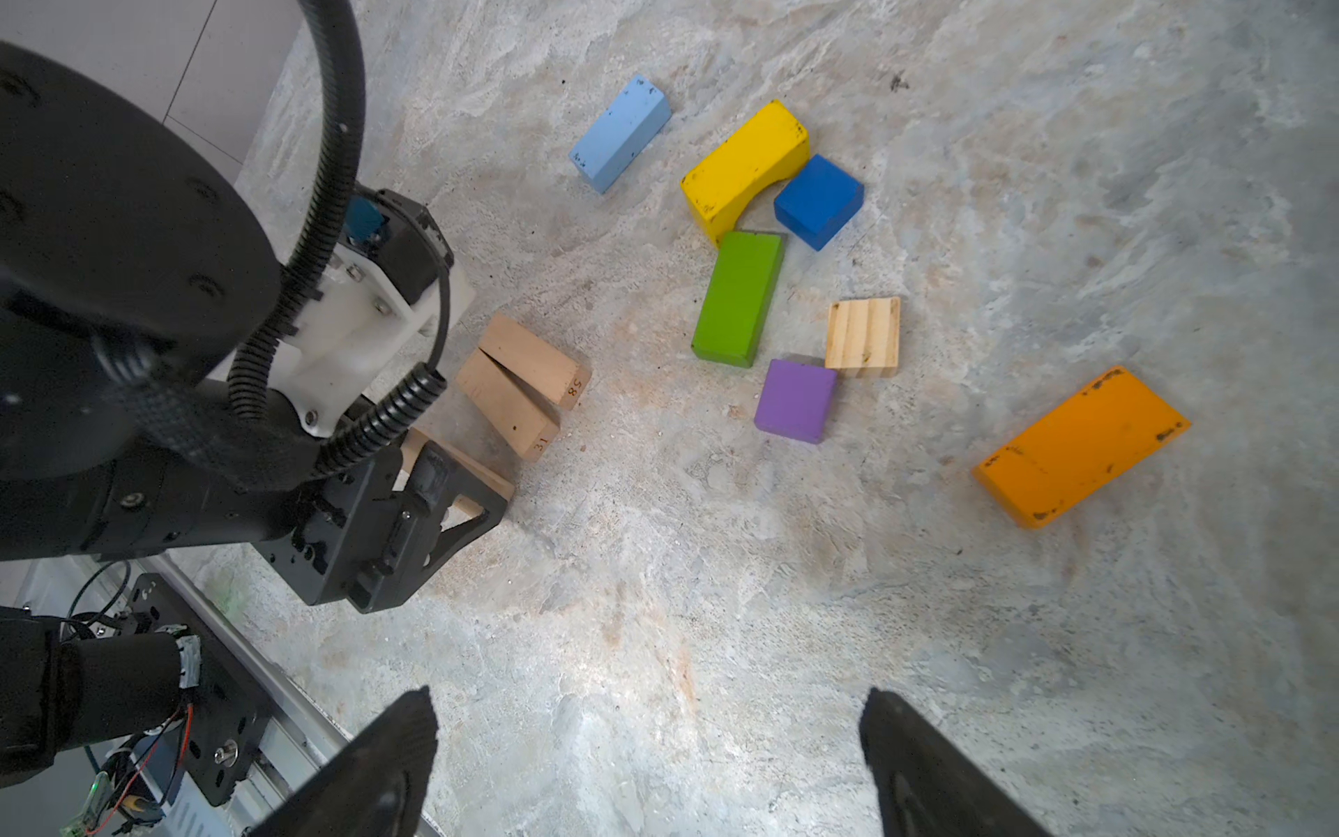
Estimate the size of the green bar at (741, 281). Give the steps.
Actual size ≈ 6.3 cm
Edges: (719, 362), (756, 233)
Size in pixels = √((756 − 719)² + (362 − 233)²) = 134 px
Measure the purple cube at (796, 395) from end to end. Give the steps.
Actual size ≈ 3.2 cm
Edges: (786, 436), (804, 364)
Size in pixels = √((804 − 786)² + (436 − 364)²) = 74 px
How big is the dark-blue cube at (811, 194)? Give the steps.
Actual size ≈ 3.2 cm
Edges: (794, 178), (844, 224)
Size in pixels = √((844 − 794)² + (224 − 178)²) = 68 px
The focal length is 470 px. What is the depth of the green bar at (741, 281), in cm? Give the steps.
Distance = focal length × actual size / size in pixels = 470 × 6.3 / 134 = 22.1 cm
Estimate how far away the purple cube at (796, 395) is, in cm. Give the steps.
Distance = focal length × actual size / size in pixels = 470 × 3.2 / 74 = 20.3 cm
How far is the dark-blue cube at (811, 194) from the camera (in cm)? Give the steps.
Distance = focal length × actual size / size in pixels = 470 × 3.2 / 68 = 22.1 cm
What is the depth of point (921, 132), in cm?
22.6
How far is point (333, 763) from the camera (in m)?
0.074
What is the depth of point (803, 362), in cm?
22.8
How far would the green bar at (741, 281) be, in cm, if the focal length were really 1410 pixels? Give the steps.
Distance = focal length × actual size / size in pixels = 1410 × 6.3 / 134 = 66.3 cm
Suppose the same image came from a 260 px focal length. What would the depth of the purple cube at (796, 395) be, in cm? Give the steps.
Distance = focal length × actual size / size in pixels = 260 × 3.2 / 74 = 11.2 cm
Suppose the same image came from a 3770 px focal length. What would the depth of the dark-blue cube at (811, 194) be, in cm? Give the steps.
Distance = focal length × actual size / size in pixels = 3770 × 3.2 / 68 = 177.4 cm
